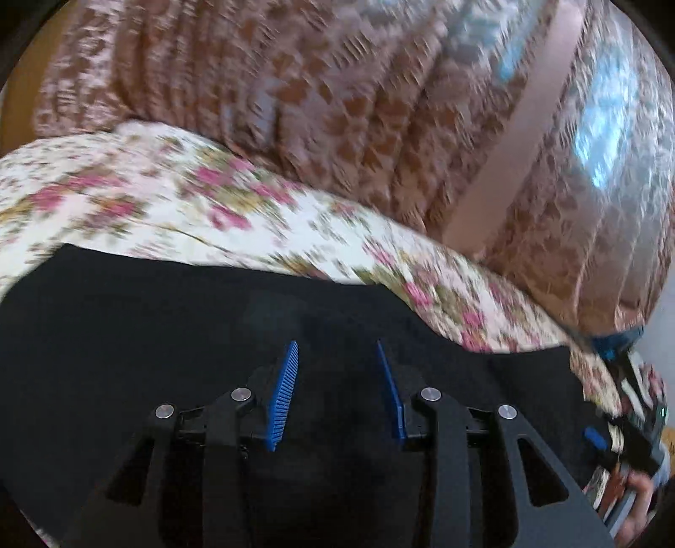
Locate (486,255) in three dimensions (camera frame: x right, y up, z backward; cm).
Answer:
(39.5, 7.0, -60.8)

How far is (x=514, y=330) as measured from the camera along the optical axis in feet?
1.326

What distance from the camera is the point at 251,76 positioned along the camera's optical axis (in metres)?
0.323

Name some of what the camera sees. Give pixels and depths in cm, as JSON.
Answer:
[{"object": "black pants", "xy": [177, 337], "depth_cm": 13.1}, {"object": "floral bedspread", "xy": [139, 202], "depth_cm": 23.5}]

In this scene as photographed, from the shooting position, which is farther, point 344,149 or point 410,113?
point 344,149

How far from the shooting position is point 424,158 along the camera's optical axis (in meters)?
0.435

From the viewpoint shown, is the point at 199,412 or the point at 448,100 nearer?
the point at 199,412

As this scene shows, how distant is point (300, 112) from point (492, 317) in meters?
0.491

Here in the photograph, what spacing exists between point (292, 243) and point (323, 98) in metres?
0.279

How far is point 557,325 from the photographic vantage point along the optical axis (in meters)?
0.580

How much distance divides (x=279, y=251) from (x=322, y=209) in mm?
158

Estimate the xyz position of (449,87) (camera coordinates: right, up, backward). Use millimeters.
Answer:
(201, 350, -340)

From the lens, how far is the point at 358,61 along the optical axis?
313 mm

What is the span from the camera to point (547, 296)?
1.850ft

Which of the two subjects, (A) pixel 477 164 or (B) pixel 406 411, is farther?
(A) pixel 477 164

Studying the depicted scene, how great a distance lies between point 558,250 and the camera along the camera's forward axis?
1.606ft

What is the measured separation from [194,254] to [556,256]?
0.763 meters

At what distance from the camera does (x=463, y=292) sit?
1.346ft
